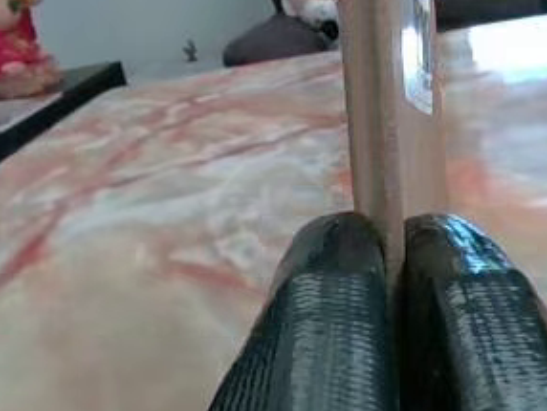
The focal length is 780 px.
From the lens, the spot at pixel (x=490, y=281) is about 71 millimeters away.
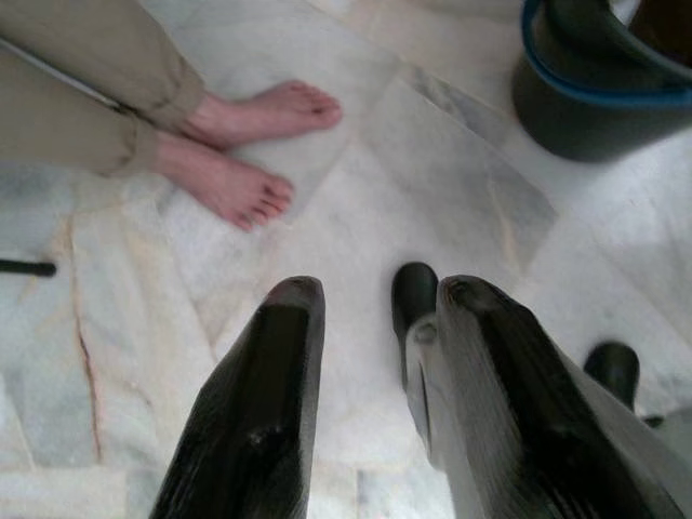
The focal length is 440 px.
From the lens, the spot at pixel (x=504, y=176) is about 661 millimeters away.
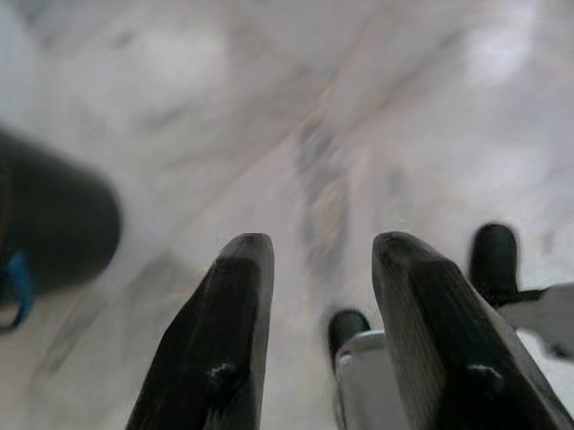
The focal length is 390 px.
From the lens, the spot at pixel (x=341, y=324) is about 593 millimeters away.
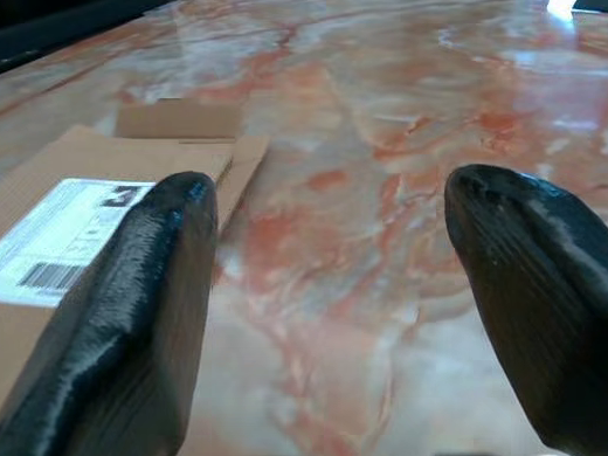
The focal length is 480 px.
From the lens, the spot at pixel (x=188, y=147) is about 328 millimeters away.
